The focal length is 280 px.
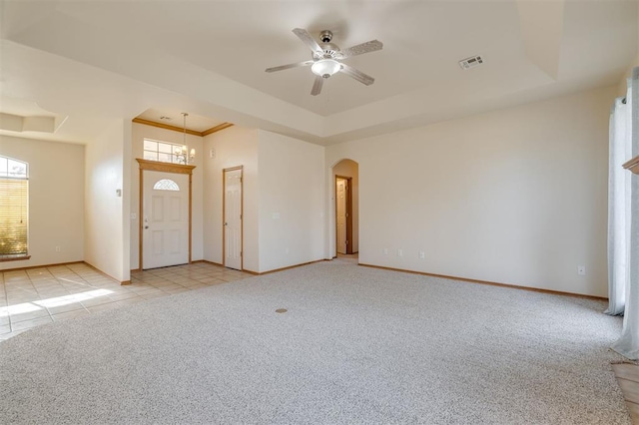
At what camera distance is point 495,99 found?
14.0ft

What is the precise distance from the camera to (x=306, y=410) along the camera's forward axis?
1.79m

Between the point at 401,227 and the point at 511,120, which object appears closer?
the point at 511,120

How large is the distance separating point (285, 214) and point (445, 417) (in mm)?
4912

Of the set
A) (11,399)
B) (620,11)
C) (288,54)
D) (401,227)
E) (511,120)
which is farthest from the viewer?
(401,227)

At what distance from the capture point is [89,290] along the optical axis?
15.1ft

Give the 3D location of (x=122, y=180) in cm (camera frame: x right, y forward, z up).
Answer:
(-347, 496, 57)

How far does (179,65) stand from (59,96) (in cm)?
182

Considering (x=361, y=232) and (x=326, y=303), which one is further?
(x=361, y=232)

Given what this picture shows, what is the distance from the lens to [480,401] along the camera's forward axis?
186 centimetres

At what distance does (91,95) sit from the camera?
398cm

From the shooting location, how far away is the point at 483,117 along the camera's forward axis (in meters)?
4.86

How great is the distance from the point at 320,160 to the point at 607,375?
6.06m

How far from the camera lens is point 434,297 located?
409 centimetres

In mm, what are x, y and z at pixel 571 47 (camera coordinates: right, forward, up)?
(2643, 2959, 1732)

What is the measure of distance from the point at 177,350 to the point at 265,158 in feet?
13.2

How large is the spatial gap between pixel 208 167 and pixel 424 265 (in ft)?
18.1

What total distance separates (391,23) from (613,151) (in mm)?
3039

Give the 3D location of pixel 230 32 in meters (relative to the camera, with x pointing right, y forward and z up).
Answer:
(-1.02, 3.22, 2.05)

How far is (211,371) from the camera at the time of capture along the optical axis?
222cm

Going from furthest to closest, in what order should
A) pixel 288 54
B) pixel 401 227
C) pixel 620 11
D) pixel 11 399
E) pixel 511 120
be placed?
pixel 401 227 > pixel 511 120 > pixel 288 54 > pixel 620 11 > pixel 11 399

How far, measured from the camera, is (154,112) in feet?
18.5

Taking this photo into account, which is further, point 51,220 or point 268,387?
point 51,220
